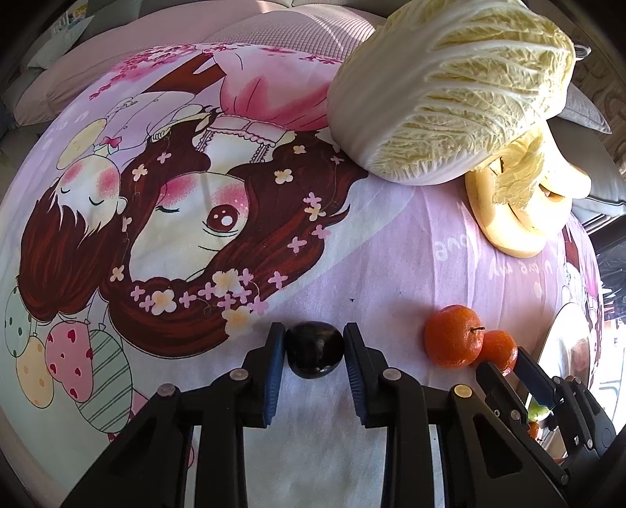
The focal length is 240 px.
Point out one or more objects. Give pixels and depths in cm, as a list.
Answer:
- dark plum (315, 347): 10.7 cm

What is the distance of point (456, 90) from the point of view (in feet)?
0.227

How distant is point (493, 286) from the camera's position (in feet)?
0.526

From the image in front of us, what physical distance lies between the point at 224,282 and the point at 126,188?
0.361 ft

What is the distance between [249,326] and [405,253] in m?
0.109

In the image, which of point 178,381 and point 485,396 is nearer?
point 178,381

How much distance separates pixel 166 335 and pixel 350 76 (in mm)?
182

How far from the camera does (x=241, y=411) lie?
0.062m

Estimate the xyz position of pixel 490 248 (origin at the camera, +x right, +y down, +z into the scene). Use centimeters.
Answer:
(16.0, -1.8, 17.2)

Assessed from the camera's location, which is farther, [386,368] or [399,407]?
[386,368]

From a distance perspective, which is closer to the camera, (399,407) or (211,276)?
(399,407)

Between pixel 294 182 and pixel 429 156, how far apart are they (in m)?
0.088

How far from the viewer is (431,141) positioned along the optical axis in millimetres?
103

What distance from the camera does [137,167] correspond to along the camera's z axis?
0.133 metres

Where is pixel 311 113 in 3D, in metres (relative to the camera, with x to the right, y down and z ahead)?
(-0.001, -0.139, 0.182)

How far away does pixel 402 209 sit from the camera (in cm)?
16.1

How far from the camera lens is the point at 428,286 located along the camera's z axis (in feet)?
0.482

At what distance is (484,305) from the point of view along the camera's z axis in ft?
0.503
